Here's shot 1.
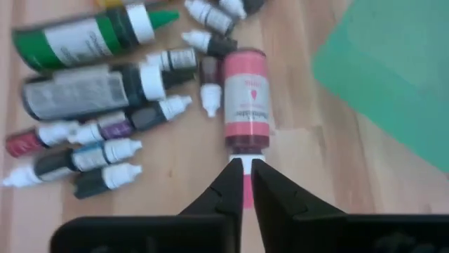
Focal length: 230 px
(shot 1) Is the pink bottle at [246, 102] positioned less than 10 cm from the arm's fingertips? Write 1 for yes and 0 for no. 1
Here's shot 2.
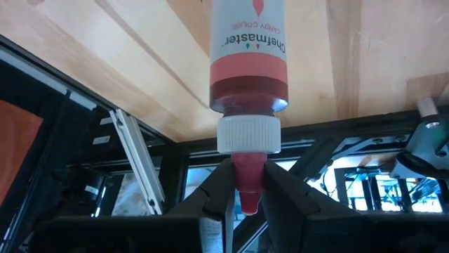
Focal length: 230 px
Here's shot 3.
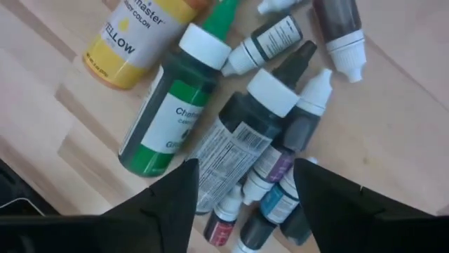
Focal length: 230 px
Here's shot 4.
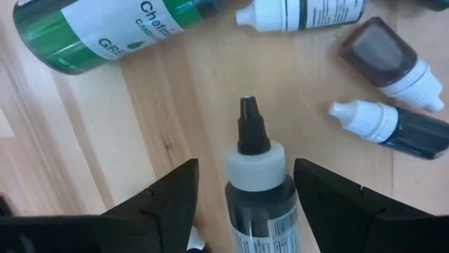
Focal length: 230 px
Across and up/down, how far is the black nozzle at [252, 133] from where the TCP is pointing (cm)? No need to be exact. 0 cm to the right and 2 cm up to line up with the black nozzle at [252, 133].
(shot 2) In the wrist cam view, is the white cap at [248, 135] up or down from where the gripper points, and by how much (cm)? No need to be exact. Move 2 cm up.
